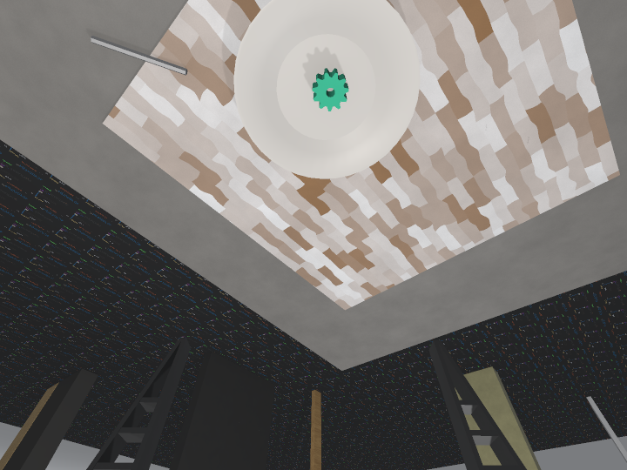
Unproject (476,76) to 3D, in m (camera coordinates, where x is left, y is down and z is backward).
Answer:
(-0.155, -0.151, -0.291)

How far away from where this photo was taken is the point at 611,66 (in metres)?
0.286

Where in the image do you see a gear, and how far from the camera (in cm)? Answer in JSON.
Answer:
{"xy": [330, 96], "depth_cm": 28.6}

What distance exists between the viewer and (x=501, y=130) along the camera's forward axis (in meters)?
0.324

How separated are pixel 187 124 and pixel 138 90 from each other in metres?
0.052

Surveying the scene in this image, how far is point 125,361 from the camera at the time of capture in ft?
7.312

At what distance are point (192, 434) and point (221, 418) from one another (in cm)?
22.1

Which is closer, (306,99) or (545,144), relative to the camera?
(306,99)

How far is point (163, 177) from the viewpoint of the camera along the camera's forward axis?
1.213ft

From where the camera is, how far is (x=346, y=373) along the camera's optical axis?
2.289 meters

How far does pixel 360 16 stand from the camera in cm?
25.3

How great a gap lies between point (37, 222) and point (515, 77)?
184.7 centimetres

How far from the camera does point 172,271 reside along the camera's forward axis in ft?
5.288

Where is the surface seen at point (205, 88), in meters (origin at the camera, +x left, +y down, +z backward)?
(0.107, -0.144, -0.302)

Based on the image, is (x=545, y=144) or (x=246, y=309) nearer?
(x=545, y=144)

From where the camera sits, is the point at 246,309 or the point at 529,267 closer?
the point at 529,267

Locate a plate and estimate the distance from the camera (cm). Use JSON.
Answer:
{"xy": [293, 69], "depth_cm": 28.7}

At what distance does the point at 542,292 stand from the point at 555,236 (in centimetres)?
12.4

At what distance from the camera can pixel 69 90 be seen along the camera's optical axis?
0.308 meters
